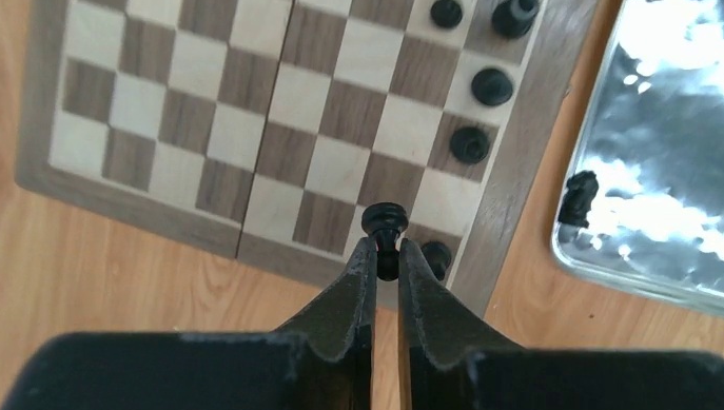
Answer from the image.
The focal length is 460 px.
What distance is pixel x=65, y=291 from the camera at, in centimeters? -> 32.5 centimeters
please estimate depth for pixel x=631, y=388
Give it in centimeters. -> 3.1 centimeters
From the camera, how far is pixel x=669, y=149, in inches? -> 9.1 inches
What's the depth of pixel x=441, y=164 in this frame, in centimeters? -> 23.6 centimeters
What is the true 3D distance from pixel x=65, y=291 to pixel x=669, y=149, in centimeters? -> 38.9 centimeters
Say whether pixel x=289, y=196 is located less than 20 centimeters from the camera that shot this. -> No
